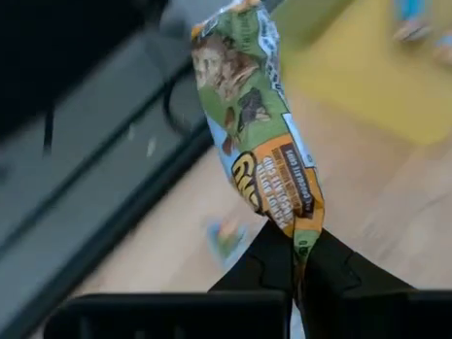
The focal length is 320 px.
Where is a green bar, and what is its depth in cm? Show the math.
Location: (256, 125)
Edges: (219, 152), (296, 130)
Apparent span = √((296 - 219)² + (152 - 130)²) = 80 px
True span ≈ 2.6 cm
Distance from the camera = focal length × true span / apparent span = 320 × 2.6 / 80 = 10.4 cm
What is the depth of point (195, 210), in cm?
29.7
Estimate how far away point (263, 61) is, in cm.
10.2
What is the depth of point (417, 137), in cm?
27.0
